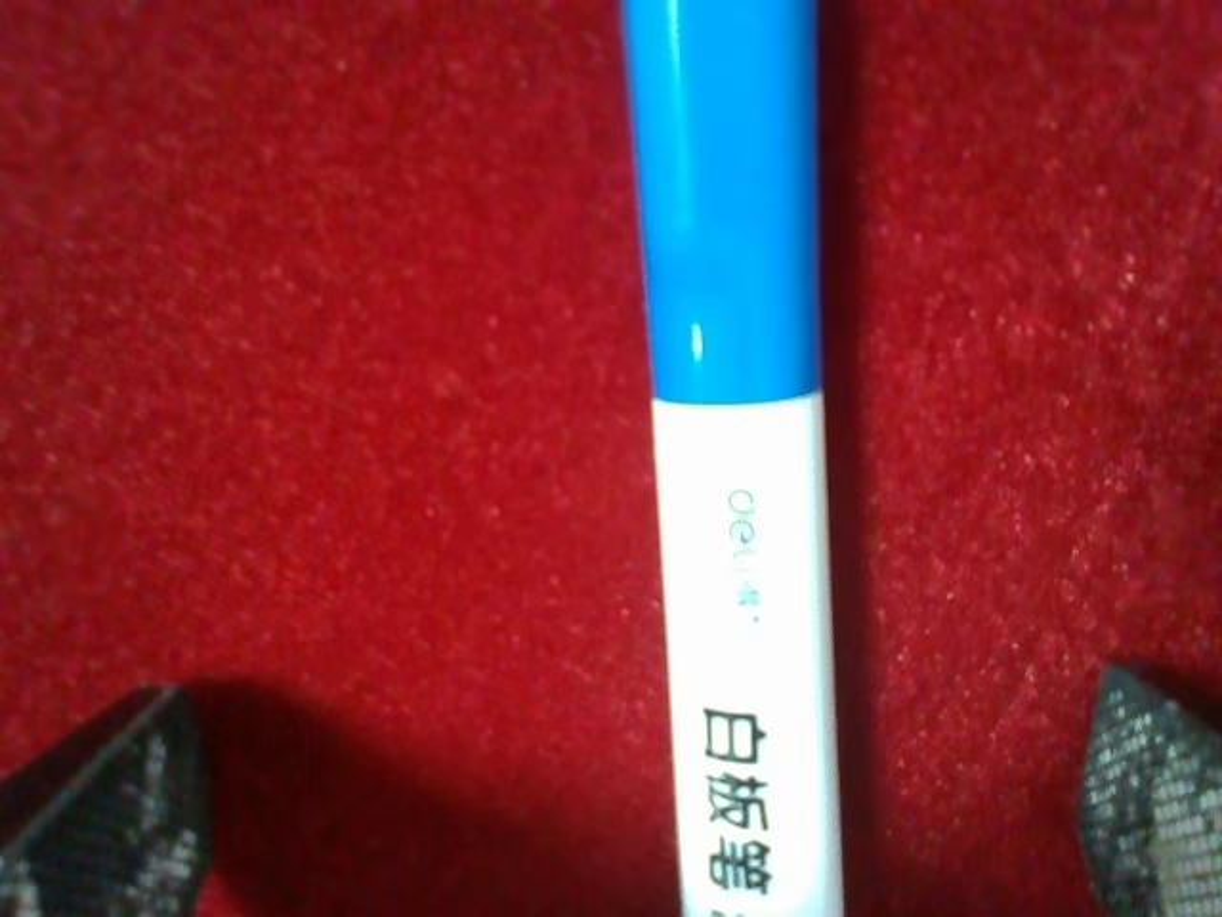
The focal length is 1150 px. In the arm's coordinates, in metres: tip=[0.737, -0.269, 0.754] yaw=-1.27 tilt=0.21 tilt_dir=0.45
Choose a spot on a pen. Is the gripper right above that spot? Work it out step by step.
Pen: at (722, 113)
Where the gripper would land: (651, 761)
Offset right in the picture ≈ 0.006 m
Offset up in the picture ≈ 0.063 m
Picture right, in the arm's axes = (cos(yaw), sin(yaw)) = (cos(-1.27), sin(-1.27)) = (0.296, -0.955)
Picture up, in the arm's axes = (-sin(yaw), cos(yaw)) = (0.955, 0.296)
Move = offset right · picture right + offset up · picture up = 0.006 · (0.296, -0.955) + 0.063 · (0.955, 0.296) = (0.062, 0.013) m
New position = tip + move = (0.737, -0.269) + (0.062, 0.013) = (0.799, -0.256) m
Length of the move = √(0.062² + 0.013²) = 0.063 m
Lined up (within 0.02 m)? 0.063 ≥ 0.02, so no
